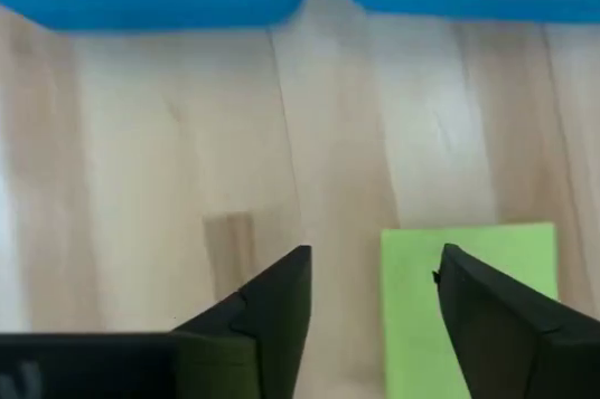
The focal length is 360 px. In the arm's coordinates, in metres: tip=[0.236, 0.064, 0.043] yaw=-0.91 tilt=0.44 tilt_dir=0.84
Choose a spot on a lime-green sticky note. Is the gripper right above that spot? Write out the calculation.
Lime-green sticky note: at (514, 247)
Spot straight below the gripper: (374, 250)
Gap right in the image ≈ 0.059 m
Gap up in the image ≈ 0.002 m
Image right, in the arm's axes = (cos(yaw), sin(yaw)) = (cos(-0.91), sin(-0.91)) = (0.614, -0.790)
Image up, in the arm's axes = (-sin(yaw), cos(yaw)) = (0.790, 0.614)
Move = gap right × image right + gap up × image up = 0.059 × (0.614, -0.790) + 0.002 × (0.790, 0.614) = (0.038, -0.045) m
Target = tip + move = (0.236, 0.064) + (0.038, -0.045) = (0.274, 0.019) m
Length of the move = √(0.038² + (-0.045)²) = 0.059 m
Lined up (within 0.02 m)? 0.059 ≥ 0.02, so no
